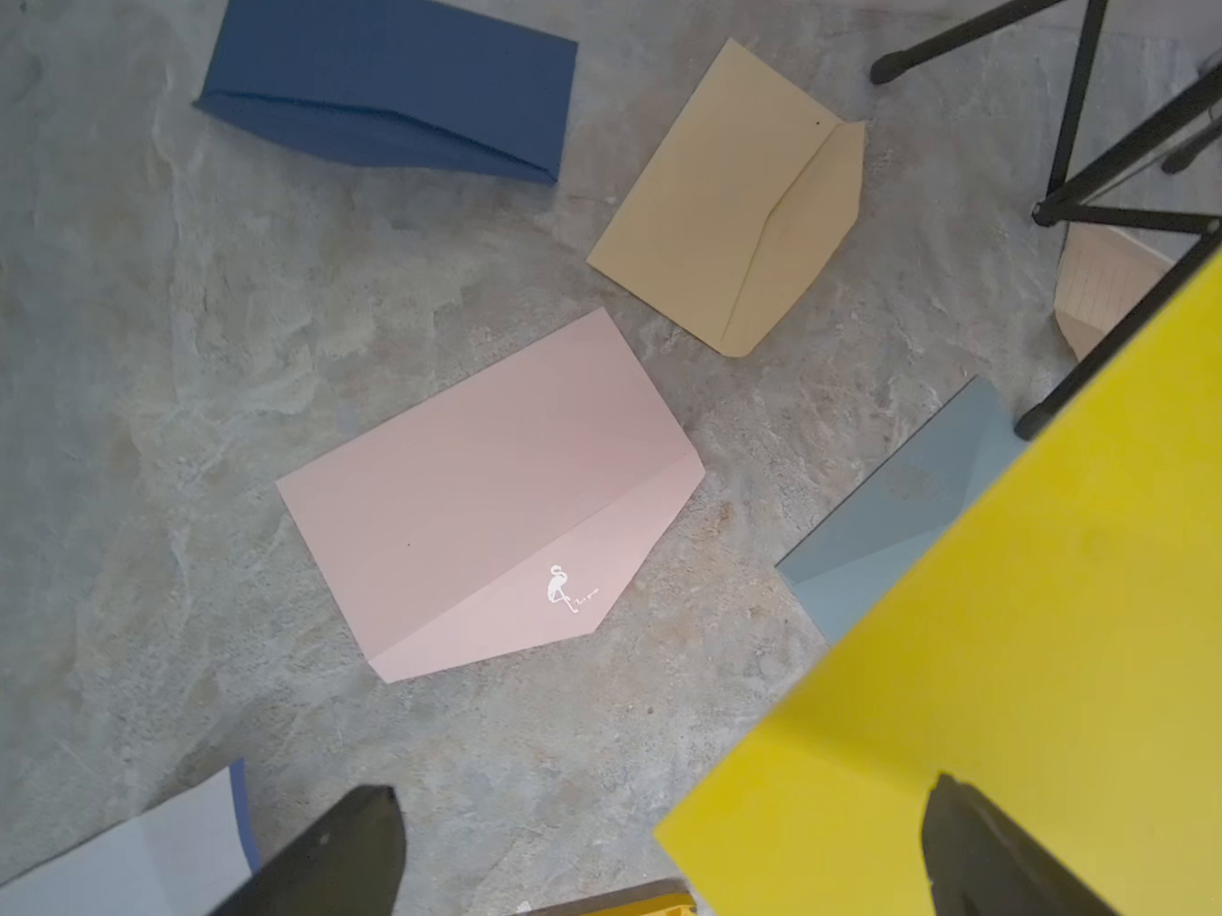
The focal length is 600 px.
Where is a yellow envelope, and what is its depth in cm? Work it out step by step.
Location: (730, 225)
Endpoints: (656, 151), (826, 260)
Apparent size = sqrt((826 - 656)^2 + (260 - 151)^2) = 202 px
True size ≈ 14.3 cm
Depth = focal length * true size / apparent size = 600 * 14.3 / 202 = 42.5 cm
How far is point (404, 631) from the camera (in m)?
0.335
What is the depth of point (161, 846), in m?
0.293
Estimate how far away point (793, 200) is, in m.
0.450
